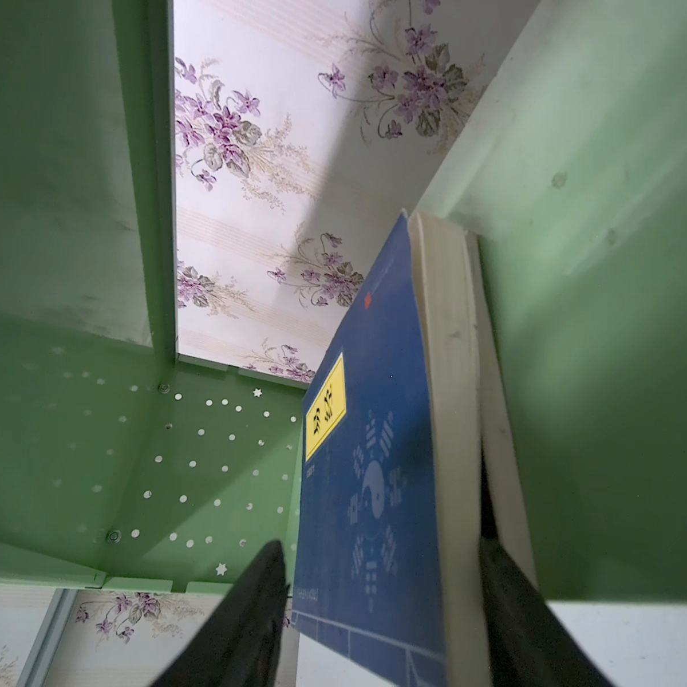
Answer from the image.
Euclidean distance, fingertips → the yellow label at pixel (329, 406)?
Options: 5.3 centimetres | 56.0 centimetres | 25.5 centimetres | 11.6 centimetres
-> 11.6 centimetres
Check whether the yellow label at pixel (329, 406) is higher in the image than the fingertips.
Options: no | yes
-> yes
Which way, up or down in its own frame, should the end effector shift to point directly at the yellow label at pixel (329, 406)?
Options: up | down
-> down
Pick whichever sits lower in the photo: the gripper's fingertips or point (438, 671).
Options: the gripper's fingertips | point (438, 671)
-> point (438, 671)
